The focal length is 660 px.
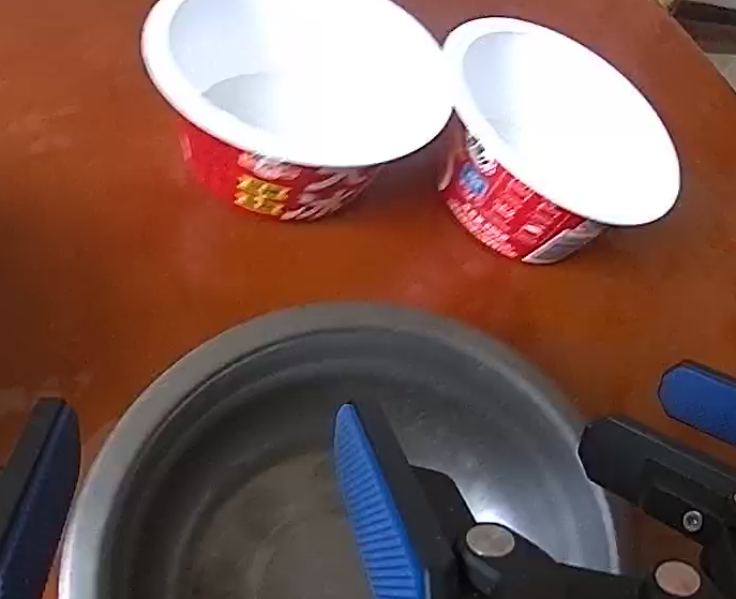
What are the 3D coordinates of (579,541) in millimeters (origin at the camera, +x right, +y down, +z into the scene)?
(63, 68, 173)

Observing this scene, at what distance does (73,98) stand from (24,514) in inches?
8.29

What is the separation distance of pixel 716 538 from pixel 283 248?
171 mm

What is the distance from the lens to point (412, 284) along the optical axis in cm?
24.3

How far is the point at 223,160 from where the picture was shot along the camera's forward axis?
0.21m

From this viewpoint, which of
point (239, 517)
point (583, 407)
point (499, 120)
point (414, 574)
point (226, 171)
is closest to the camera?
point (414, 574)

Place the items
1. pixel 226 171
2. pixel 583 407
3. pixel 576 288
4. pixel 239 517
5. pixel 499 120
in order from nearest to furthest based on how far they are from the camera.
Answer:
pixel 239 517
pixel 226 171
pixel 583 407
pixel 576 288
pixel 499 120

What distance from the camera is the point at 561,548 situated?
17.7 cm

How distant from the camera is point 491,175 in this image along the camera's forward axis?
0.23m

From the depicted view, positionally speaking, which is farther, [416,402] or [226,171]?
[226,171]

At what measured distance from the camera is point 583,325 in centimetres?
26.0

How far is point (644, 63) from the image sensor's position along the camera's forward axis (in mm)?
402

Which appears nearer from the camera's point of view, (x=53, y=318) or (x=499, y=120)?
(x=53, y=318)

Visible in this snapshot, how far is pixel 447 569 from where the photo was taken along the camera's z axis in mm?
79

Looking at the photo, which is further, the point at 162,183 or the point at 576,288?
the point at 576,288

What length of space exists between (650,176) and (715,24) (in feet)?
9.52

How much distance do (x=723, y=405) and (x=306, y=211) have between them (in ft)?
0.51

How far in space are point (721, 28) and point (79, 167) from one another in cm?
309.9

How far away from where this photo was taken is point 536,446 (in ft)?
0.60

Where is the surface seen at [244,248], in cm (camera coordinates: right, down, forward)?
(-4.3, -1.8, 22.9)

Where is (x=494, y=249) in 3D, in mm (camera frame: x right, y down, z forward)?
(52, -20, 266)

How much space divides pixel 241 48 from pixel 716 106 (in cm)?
34.3

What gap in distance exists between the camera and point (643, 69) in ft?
1.30
